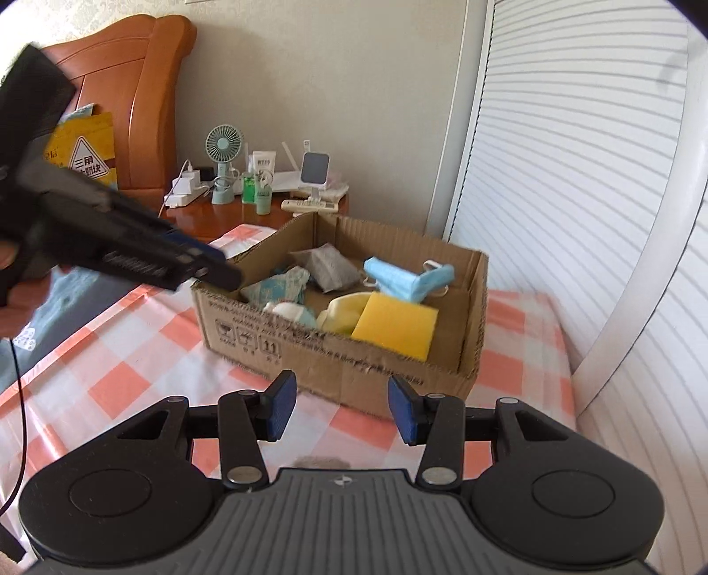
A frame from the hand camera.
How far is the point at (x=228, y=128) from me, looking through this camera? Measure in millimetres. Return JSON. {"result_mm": 719}
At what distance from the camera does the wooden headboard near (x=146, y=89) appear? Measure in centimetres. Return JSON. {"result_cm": 63.4}
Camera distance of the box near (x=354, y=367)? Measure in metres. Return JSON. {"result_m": 0.249}
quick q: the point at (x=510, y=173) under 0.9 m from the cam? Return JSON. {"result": true}
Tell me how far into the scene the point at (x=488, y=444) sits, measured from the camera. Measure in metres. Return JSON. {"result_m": 0.252}
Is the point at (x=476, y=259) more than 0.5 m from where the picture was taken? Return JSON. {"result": false}
